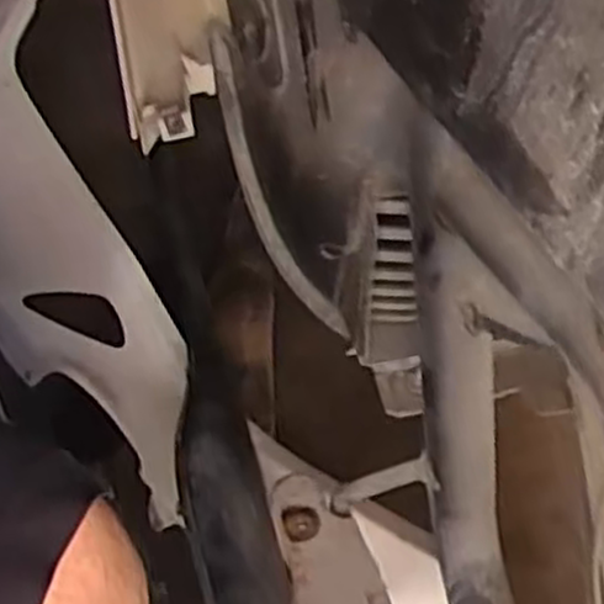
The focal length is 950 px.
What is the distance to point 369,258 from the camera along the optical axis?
59.1cm

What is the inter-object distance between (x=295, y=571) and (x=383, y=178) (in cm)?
22.2

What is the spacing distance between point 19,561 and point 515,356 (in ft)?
1.922

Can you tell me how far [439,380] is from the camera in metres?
0.496

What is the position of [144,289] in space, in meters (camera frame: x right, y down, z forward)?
(-0.146, -0.012, 0.883)

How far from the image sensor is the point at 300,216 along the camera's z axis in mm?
610

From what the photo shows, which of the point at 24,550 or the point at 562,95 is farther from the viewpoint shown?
the point at 562,95

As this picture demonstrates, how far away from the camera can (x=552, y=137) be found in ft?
1.130

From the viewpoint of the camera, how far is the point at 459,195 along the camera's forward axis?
1.363 feet

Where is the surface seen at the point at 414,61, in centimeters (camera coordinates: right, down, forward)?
(4.6, -9.8, 39.6)

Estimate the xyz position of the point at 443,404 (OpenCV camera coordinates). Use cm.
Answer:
(7.4, 5.4, 50.4)

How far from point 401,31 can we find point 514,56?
64 mm

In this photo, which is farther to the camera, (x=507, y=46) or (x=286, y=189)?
(x=286, y=189)

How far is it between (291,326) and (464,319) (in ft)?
1.638

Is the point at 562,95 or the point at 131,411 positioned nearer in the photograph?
the point at 562,95

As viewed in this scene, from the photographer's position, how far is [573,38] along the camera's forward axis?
328 mm

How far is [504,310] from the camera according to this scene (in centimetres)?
45.5

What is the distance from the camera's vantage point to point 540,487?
2.762 feet

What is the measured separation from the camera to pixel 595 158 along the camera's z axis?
0.333 metres

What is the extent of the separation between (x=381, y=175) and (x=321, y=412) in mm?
499

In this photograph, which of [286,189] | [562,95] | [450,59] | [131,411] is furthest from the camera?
[131,411]

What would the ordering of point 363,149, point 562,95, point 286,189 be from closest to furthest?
point 562,95, point 363,149, point 286,189

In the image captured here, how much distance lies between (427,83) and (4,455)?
221 millimetres
